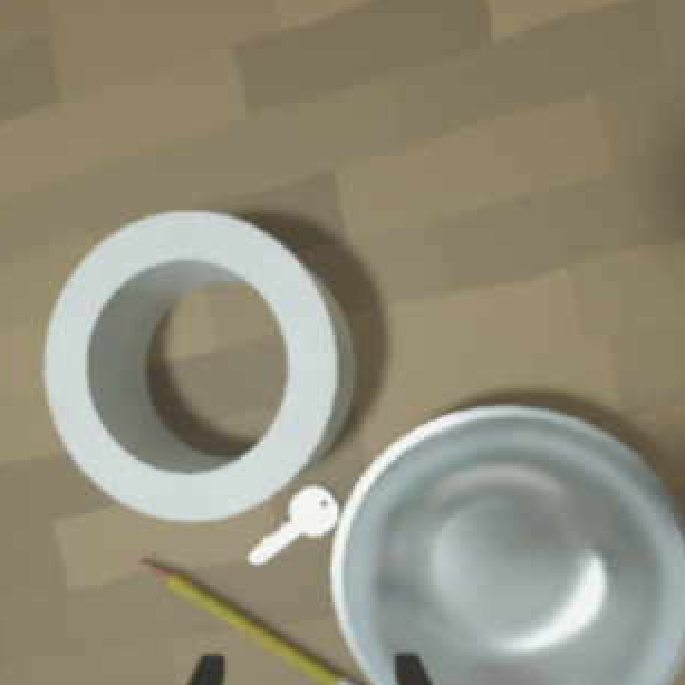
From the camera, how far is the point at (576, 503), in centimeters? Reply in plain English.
23.7 centimeters.
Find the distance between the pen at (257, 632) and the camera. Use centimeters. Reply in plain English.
I'd say 25.1 centimeters.
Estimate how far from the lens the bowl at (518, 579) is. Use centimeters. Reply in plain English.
It's 24.0 centimeters away.
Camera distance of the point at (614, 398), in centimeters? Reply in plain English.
It's 24.3 centimeters away.
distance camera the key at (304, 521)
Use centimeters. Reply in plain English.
I'd say 25.4 centimeters.
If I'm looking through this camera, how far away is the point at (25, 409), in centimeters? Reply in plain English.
That's 28.0 centimeters.
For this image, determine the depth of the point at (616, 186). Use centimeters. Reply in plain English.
Somewhere near 24.9 centimeters.
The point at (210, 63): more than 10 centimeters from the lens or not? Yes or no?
yes
